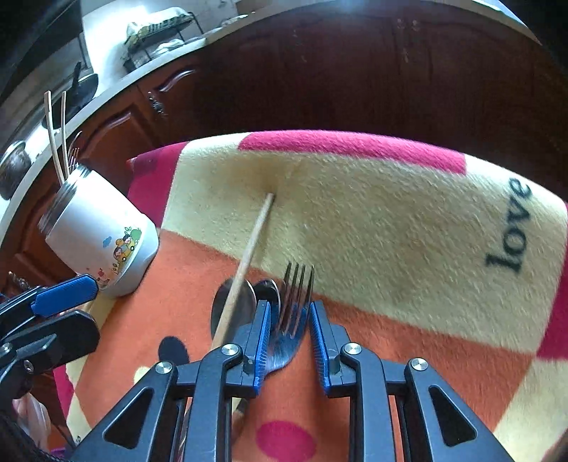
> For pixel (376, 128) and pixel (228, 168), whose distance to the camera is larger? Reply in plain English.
It's pixel (376, 128).
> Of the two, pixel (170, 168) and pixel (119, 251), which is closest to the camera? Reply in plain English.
Pixel (119, 251) sits closer.
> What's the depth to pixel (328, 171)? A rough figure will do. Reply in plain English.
I'd say 12cm.
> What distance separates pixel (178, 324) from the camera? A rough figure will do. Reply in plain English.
Looks like 15cm.
